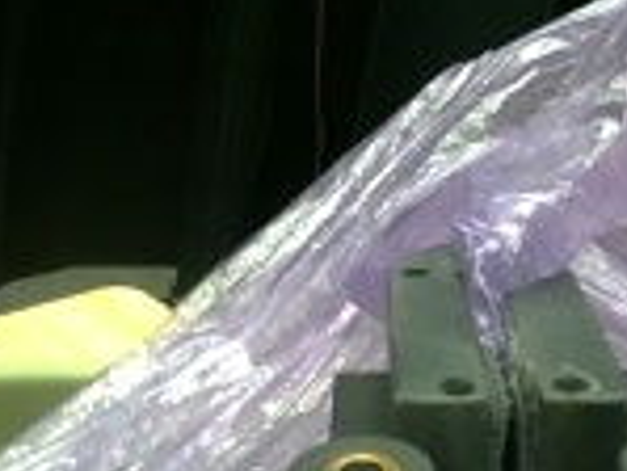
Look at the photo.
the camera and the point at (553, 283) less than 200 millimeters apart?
yes

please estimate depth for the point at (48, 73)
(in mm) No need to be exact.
1439 millimeters

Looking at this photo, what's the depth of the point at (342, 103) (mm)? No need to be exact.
1576 millimeters

